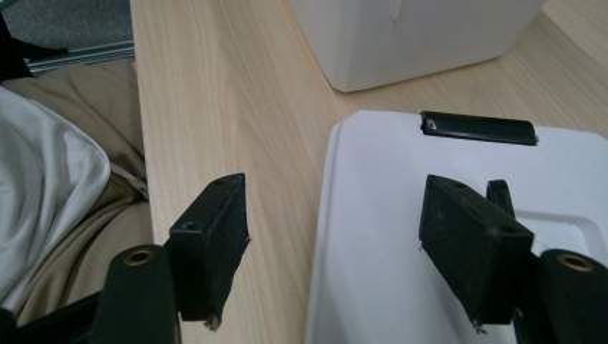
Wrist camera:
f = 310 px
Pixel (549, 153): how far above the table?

2.9cm.

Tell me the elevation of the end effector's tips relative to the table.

8.2cm.

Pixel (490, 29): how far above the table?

4.0cm.

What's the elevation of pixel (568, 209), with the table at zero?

2.9cm.

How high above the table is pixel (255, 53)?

0.0cm.

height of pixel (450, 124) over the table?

3.2cm.

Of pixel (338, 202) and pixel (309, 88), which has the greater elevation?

Pixel (338, 202).

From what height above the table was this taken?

18.3cm.

